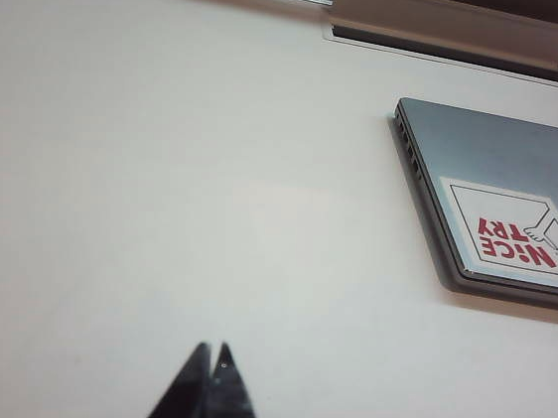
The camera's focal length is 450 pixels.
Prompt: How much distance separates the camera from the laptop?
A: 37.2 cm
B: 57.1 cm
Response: A

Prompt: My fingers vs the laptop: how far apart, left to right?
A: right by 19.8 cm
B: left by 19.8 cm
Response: A

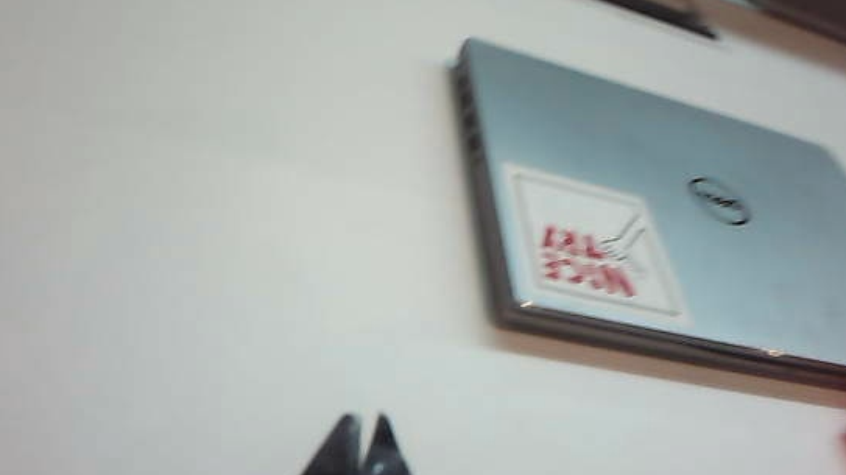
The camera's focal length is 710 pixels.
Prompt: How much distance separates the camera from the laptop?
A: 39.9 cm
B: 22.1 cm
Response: A

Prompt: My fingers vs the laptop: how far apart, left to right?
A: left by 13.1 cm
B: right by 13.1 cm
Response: B

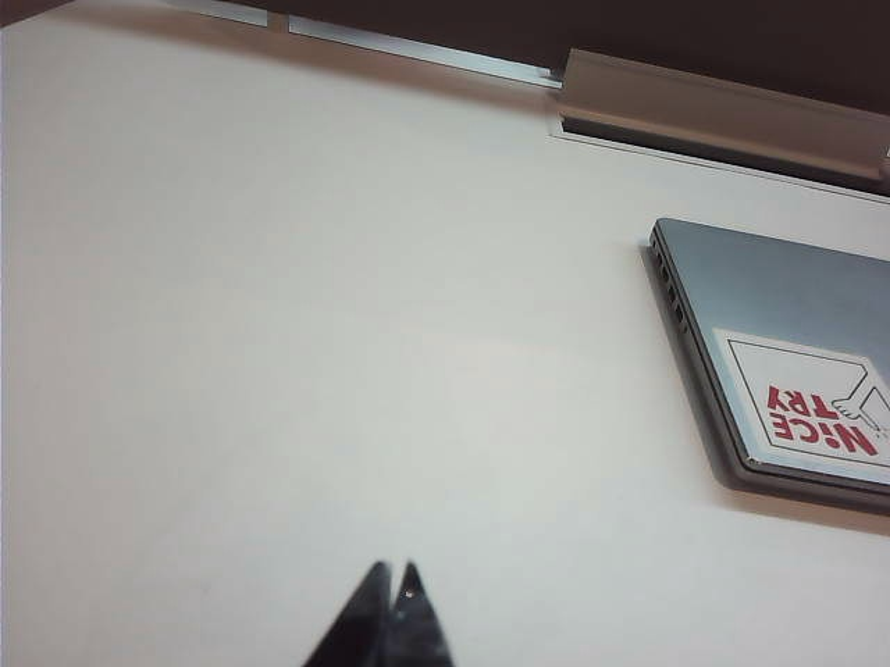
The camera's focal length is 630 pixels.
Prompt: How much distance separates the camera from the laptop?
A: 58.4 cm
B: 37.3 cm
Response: B

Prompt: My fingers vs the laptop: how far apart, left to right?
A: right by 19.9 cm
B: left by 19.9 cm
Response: A

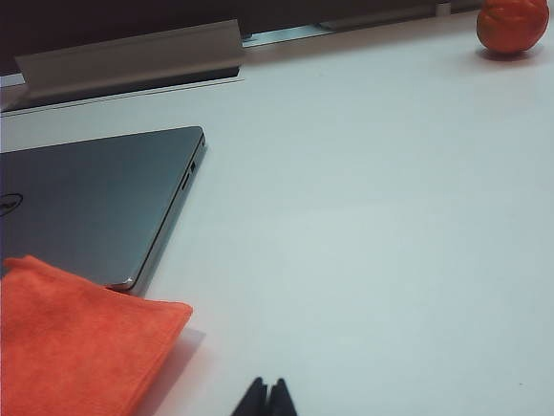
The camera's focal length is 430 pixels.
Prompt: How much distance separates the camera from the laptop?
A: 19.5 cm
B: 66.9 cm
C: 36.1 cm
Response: C

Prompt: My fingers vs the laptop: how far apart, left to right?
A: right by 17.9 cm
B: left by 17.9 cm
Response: B

